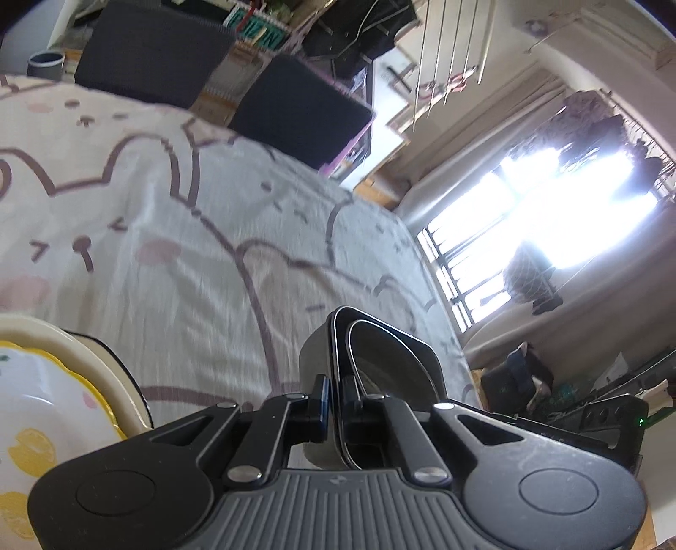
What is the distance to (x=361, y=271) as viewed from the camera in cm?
50.9

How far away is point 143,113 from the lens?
13.23 inches

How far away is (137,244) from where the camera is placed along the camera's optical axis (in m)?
0.257

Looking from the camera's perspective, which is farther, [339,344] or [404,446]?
[339,344]

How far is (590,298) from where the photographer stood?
1.555 m

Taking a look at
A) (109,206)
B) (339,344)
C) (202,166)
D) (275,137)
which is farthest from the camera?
(275,137)

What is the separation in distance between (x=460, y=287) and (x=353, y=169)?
4.524 feet

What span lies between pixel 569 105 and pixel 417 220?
175.3 centimetres

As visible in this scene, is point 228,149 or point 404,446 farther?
point 228,149

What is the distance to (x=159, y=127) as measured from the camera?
1.136ft

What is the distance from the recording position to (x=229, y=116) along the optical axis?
1.666 m

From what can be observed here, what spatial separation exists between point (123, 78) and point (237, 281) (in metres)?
0.732

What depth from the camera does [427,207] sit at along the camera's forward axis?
2.698m

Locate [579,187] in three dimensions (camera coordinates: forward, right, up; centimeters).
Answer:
(176.1, 187.4, 94.0)

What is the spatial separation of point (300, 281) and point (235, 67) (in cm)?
178.2

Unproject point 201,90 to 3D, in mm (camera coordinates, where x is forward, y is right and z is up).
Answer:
(656, -373, 602)

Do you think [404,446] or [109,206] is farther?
[109,206]

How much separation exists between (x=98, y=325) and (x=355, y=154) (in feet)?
7.760

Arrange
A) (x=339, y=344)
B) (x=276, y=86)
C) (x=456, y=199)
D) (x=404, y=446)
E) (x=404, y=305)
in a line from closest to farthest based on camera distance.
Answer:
(x=404, y=446)
(x=339, y=344)
(x=404, y=305)
(x=276, y=86)
(x=456, y=199)

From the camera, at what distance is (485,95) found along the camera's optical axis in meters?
2.259

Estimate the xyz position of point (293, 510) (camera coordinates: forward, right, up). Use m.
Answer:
(0.050, -0.008, -0.038)

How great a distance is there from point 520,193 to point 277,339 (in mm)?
2794

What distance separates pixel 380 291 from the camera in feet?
1.694
